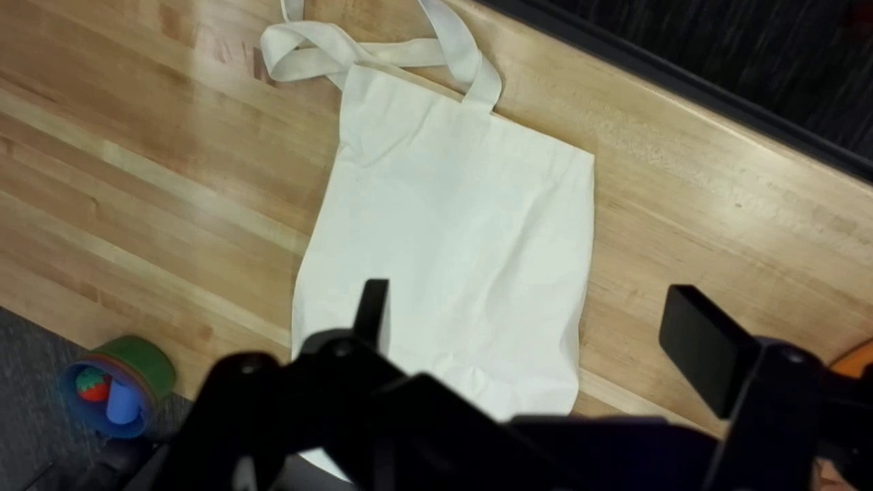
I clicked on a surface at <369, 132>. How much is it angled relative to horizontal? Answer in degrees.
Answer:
14
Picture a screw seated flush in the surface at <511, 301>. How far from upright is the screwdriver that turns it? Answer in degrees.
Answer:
15
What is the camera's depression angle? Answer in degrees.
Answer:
61
